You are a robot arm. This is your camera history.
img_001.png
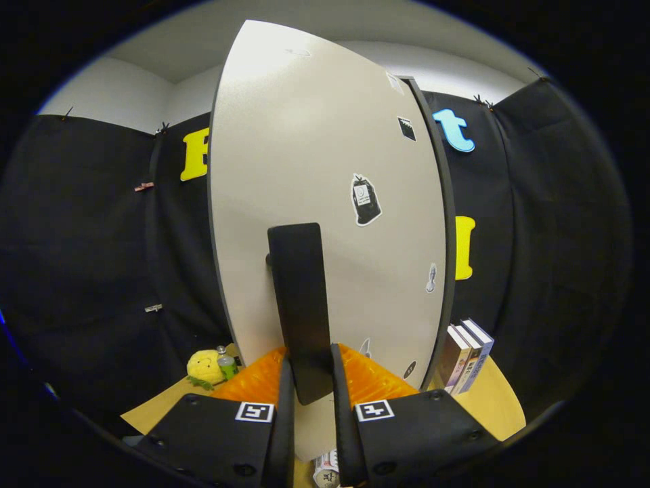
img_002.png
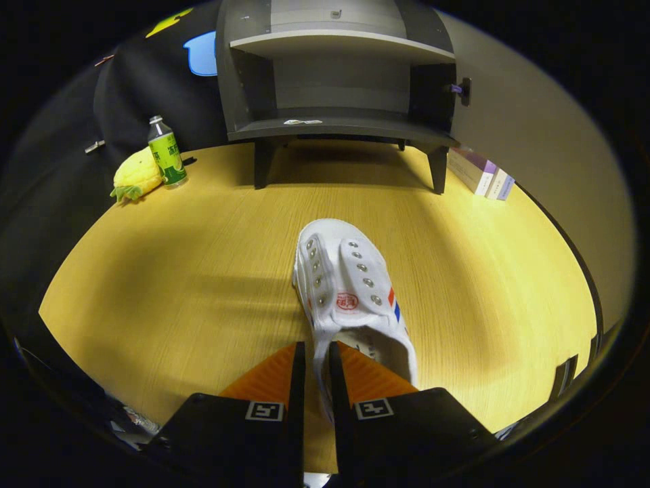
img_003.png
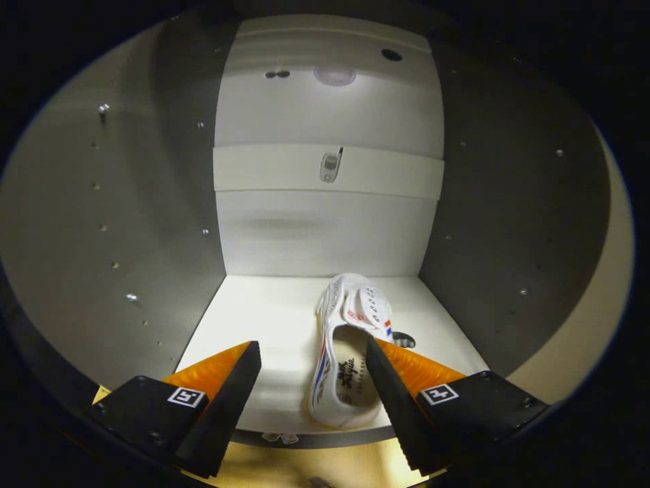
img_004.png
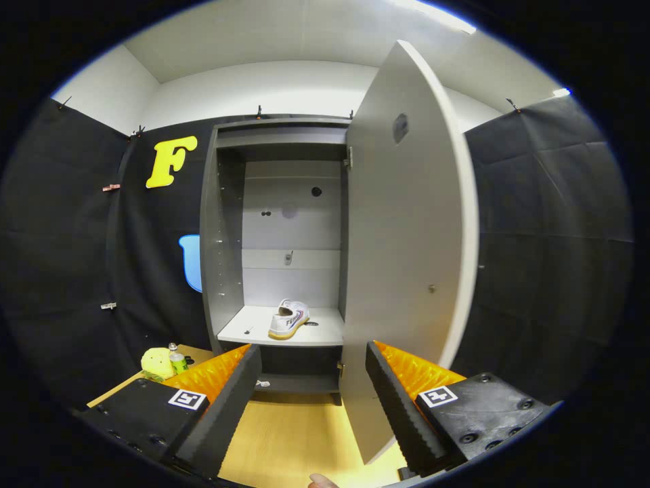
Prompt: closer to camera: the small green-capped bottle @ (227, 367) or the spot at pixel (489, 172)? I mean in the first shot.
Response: The small green-capped bottle @ (227, 367).

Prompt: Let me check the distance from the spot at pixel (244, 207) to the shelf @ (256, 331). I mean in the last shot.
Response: 0.49m.

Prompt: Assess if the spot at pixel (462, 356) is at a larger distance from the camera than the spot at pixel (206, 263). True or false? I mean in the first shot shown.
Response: False.

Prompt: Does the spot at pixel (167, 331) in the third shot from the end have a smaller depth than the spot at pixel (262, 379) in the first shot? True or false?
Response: False.

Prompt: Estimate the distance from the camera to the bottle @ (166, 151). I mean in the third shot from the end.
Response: 0.34m.

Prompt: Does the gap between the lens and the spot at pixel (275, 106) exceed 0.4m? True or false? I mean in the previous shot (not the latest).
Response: False.

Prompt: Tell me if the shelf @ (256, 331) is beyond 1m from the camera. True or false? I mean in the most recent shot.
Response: False.

